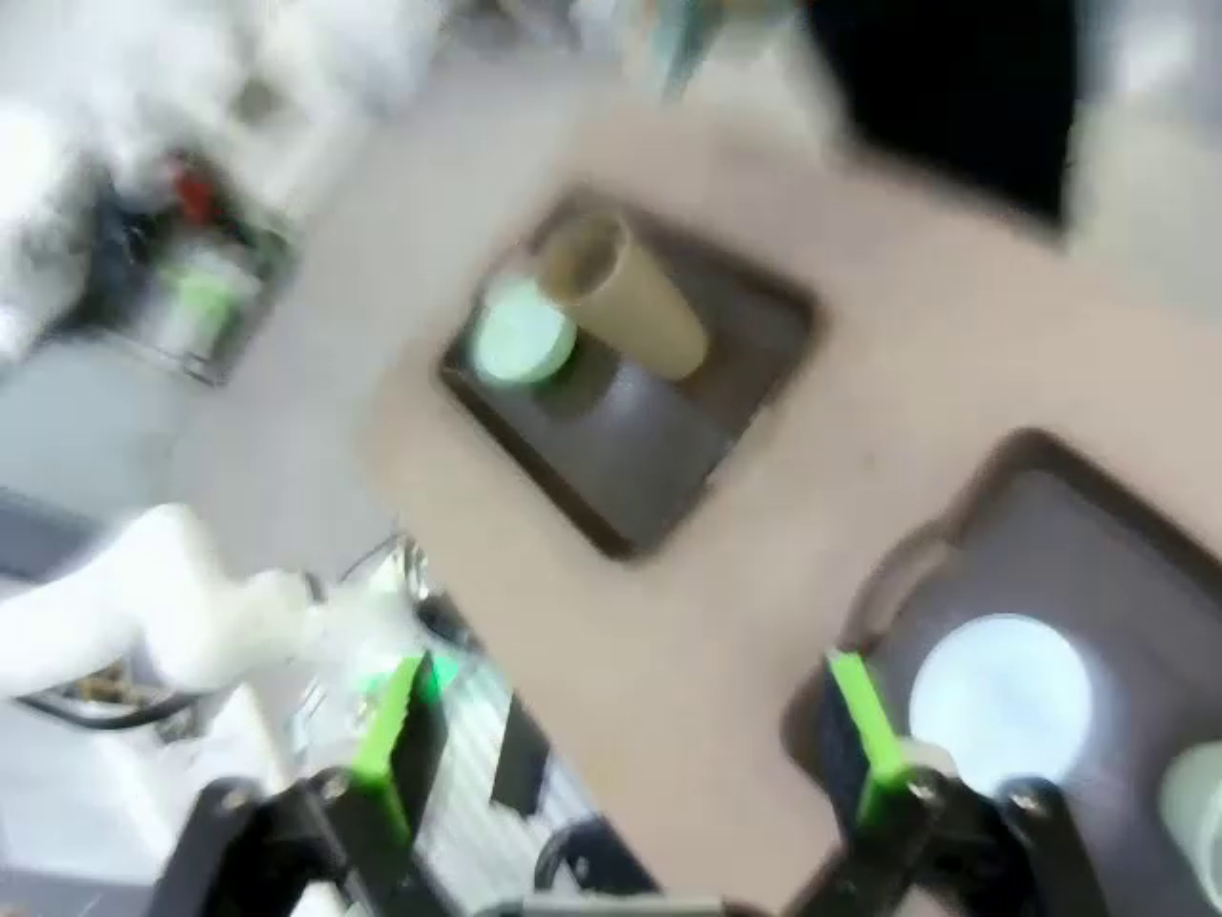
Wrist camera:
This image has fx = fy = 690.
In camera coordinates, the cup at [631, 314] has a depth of 51.6 cm.
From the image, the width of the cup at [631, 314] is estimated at 7.4 cm.
